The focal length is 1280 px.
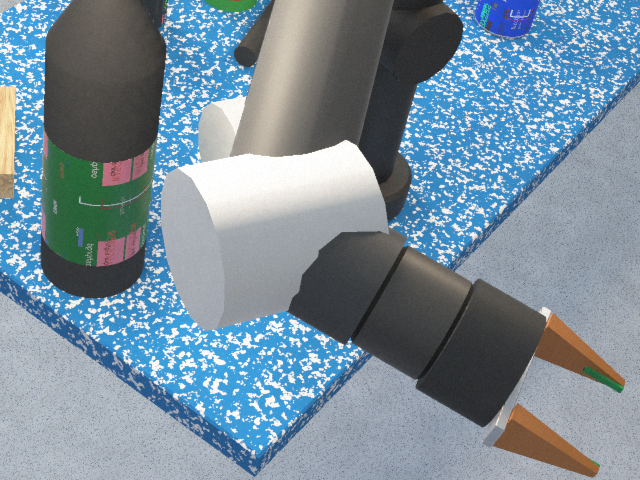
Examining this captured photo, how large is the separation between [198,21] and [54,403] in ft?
2.582

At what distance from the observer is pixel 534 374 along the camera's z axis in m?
2.135

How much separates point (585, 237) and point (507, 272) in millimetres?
199

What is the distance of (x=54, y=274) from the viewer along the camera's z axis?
106.9 cm

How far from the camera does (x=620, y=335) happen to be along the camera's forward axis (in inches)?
87.88

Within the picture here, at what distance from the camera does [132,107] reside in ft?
3.077

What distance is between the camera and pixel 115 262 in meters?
1.052

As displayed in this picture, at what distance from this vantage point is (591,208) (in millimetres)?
2454

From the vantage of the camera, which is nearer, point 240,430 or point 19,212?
point 240,430

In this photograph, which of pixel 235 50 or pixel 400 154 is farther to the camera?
pixel 235 50

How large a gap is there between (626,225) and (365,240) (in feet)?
5.917

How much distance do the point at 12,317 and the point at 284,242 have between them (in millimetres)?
1412

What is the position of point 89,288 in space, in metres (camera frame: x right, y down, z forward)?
(-0.192, 0.040, 1.067)

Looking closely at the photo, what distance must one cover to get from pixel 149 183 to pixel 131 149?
0.195ft

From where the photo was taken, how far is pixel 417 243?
1.189 meters

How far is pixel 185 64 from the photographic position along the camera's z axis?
1314 millimetres

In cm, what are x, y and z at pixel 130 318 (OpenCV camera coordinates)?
(-15.8, 6.5, 106.8)

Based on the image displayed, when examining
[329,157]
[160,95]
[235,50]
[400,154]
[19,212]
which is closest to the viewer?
[329,157]

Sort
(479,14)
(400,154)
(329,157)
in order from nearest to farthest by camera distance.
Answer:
(329,157)
(400,154)
(479,14)

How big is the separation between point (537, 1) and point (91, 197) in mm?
640

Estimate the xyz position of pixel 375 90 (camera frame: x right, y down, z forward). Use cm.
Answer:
(4.8, -12.9, 110.3)

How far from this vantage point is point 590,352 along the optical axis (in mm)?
767
